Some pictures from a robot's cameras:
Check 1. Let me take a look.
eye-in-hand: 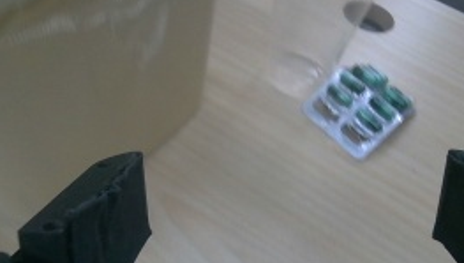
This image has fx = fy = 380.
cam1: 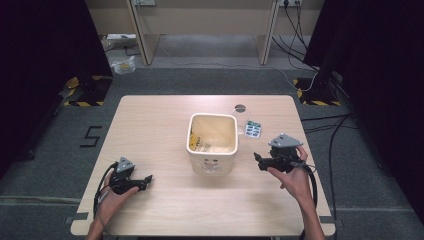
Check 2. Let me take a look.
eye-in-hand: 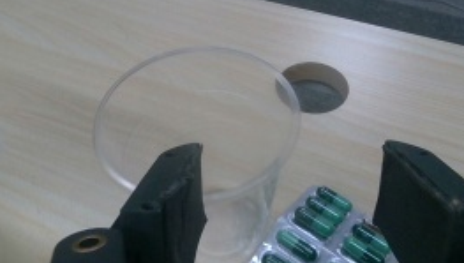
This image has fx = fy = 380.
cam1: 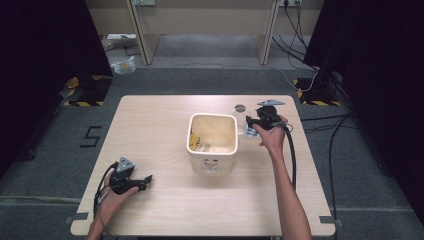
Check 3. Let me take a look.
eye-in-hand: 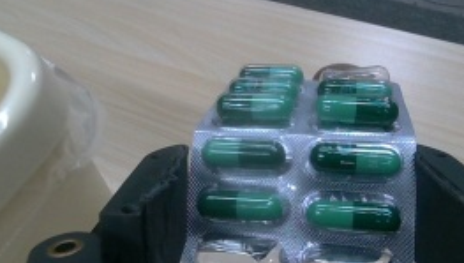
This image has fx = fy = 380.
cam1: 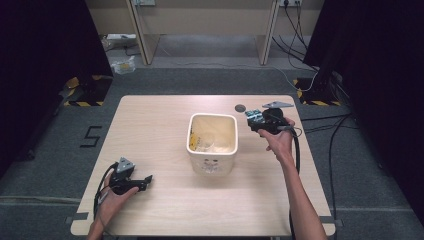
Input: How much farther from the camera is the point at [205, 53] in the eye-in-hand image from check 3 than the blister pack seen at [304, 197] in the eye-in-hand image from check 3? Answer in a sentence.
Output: The range offset of the point at [205, 53] in the eye-in-hand image from check 3 beyond the blister pack seen at [304, 197] in the eye-in-hand image from check 3 is 25.1 centimeters.
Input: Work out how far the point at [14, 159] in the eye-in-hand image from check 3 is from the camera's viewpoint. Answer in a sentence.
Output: The point at [14, 159] in the eye-in-hand image from check 3 has a depth from the camera of 10.4 centimeters.
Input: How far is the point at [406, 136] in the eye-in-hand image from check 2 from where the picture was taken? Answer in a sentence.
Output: The distance from the camera to the point at [406, 136] in the eye-in-hand image from check 2 is 23.7 centimeters.
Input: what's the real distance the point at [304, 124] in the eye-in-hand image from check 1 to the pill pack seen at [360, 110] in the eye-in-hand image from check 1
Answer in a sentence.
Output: In the real scene, the point at [304, 124] in the eye-in-hand image from check 1 and the pill pack seen at [360, 110] in the eye-in-hand image from check 1 are separated by 4.0 centimeters, point to point.
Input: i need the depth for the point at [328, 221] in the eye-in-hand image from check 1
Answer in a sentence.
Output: The distance between the lens and the point at [328, 221] in the eye-in-hand image from check 1 is 22.3 centimeters.
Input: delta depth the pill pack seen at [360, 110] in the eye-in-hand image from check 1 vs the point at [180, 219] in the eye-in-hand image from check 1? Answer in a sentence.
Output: The pill pack seen at [360, 110] in the eye-in-hand image from check 1 is farther from the camera than the point at [180, 219] in the eye-in-hand image from check 1 by 4.5 centimeters.
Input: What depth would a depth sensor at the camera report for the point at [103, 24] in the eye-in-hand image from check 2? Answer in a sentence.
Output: The camera is separated from the point at [103, 24] in the eye-in-hand image from check 2 by 32.5 centimeters.
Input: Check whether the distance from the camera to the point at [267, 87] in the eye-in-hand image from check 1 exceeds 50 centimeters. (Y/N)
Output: N
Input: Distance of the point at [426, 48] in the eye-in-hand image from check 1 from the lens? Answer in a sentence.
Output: From the look of it, the point at [426, 48] in the eye-in-hand image from check 1 is 33.7 centimeters from the camera.
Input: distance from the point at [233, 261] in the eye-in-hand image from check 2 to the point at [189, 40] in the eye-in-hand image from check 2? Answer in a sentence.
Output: The real-world distance between the point at [233, 261] in the eye-in-hand image from check 2 and the point at [189, 40] in the eye-in-hand image from check 2 is approximately 18.1 centimeters.
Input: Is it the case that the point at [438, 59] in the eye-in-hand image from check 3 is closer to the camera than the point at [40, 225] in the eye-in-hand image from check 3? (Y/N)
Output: N
